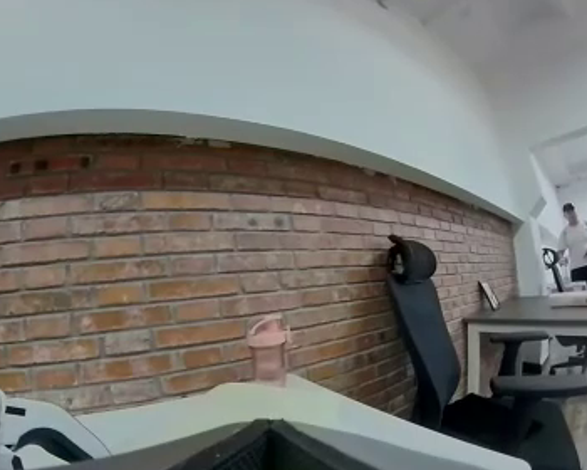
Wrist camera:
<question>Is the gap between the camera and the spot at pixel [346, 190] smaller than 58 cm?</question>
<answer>no</answer>
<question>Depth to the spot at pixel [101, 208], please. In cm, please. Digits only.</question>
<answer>53.4</answer>
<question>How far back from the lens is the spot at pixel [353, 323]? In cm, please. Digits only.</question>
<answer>82.0</answer>
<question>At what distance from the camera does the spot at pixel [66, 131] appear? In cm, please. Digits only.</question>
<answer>48.4</answer>
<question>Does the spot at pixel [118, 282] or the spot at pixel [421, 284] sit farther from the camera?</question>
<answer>spot at pixel [421, 284]</answer>
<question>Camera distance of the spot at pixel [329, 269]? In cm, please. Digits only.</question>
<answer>82.4</answer>
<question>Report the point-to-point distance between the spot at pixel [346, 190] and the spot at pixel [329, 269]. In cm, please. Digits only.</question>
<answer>32.0</answer>
